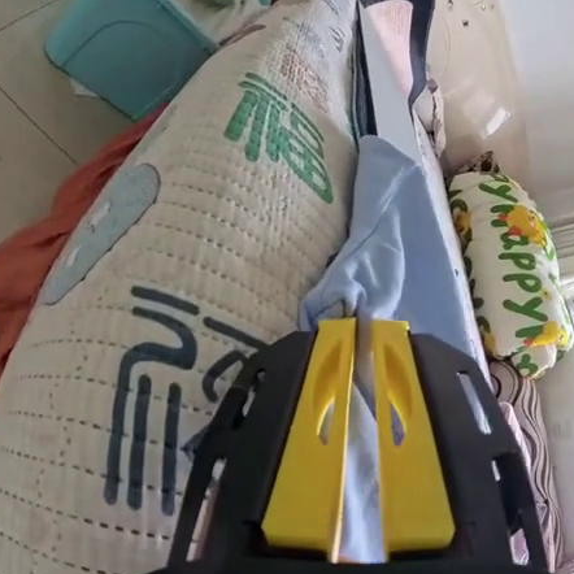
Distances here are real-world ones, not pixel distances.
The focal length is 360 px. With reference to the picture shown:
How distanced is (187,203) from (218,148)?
0.051m

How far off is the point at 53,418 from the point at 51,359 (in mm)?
27

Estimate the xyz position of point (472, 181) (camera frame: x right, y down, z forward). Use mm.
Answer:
(977, -593, 1758)

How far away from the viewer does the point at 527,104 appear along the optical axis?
1850mm

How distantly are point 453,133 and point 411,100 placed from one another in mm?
790

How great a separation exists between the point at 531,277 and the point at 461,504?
73.22 inches

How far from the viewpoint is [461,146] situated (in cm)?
210.3

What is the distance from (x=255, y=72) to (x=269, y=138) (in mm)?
93

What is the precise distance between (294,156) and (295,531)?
24.2 cm

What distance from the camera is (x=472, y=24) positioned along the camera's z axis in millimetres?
1562

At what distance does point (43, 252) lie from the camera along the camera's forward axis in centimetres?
33.1

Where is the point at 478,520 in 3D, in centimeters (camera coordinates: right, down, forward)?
(3.4, 4.4, 5.3)

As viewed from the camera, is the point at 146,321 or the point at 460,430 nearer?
the point at 460,430

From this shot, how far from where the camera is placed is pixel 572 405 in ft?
5.226

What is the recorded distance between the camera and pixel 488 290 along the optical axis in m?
1.601

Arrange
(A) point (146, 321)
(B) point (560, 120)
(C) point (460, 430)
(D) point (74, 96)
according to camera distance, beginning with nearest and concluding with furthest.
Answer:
(C) point (460, 430) < (A) point (146, 321) < (D) point (74, 96) < (B) point (560, 120)

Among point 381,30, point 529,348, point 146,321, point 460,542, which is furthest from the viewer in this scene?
point 529,348

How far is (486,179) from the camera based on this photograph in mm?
1732

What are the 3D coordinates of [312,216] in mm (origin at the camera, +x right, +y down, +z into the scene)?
(16, -47, 242)

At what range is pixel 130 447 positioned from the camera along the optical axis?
0.368 ft

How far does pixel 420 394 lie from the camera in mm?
85

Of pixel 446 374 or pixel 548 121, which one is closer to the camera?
pixel 446 374

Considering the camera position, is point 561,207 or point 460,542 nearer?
point 460,542
